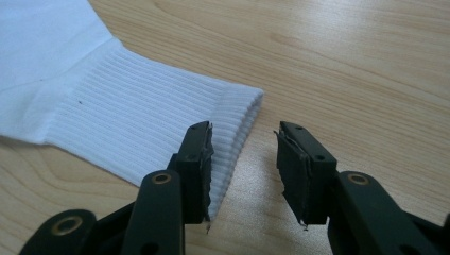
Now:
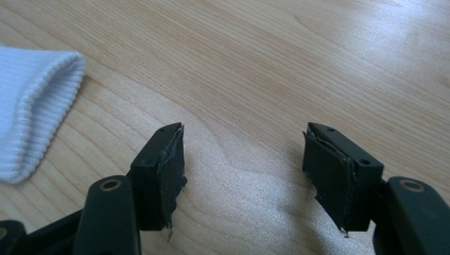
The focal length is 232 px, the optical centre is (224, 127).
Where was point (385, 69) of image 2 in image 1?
[228, 35]
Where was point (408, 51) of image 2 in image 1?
[249, 16]
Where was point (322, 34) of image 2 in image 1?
[177, 14]
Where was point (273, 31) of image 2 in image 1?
[134, 19]
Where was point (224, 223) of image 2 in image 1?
[83, 185]
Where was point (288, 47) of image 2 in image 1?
[146, 31]
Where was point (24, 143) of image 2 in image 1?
moved
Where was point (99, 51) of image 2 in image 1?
out of view
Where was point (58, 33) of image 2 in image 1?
out of view
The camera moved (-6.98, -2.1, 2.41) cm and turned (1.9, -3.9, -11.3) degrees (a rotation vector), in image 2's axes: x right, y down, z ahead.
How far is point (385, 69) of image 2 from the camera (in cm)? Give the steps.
Match in image 1: (228, 35)
Lens distortion: small
Corrected for the turn = (228, 35) rotated by (-1.9, 3.9, 11.3) degrees = (261, 47)
Parallax in x = 261 - 385 = -124 px
Pixels from centre = 261 - 224 = 37 px
Depth = (focal length × move right - pixels from centre × move ahead) / parallax = (232 × (-6.98) - 37 × 2.41) / (-124) = (-1619.36 - 89.17) / (-124) = -1708.53 / (-124) = 13.8 cm
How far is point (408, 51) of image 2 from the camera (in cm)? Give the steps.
Match in image 1: (249, 16)
Lens distortion: small
Corrected for the turn = (249, 16) rotated by (-1.9, 3.9, 11.3) degrees = (285, 32)
Parallax in x = 285 - 408 = -123 px
Pixels from centre = 285 - 224 = 61 px
Depth = (focal length × move right - pixels from centre × move ahead) / parallax = (232 × (-6.98) - 61 × 2.41) / (-123) = (-1619.36 - 147.01) / (-123) = -1766.37 / (-123) = 14.4 cm
